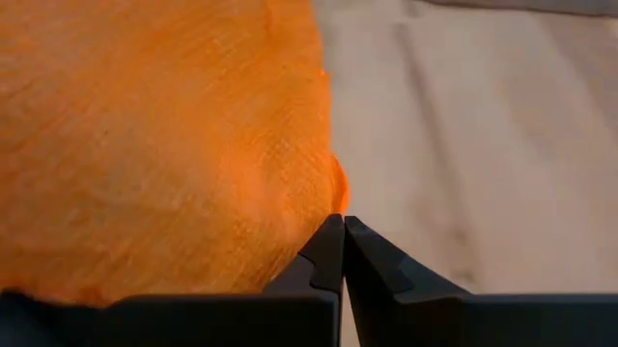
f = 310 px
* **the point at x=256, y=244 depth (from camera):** 12.5 cm.
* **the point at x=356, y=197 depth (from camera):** 19.1 cm.
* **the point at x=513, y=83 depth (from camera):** 18.8 cm.
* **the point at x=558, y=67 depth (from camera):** 18.2 cm.
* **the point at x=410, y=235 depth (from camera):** 17.0 cm.
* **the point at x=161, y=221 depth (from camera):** 12.1 cm.
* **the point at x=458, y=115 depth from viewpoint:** 19.2 cm.
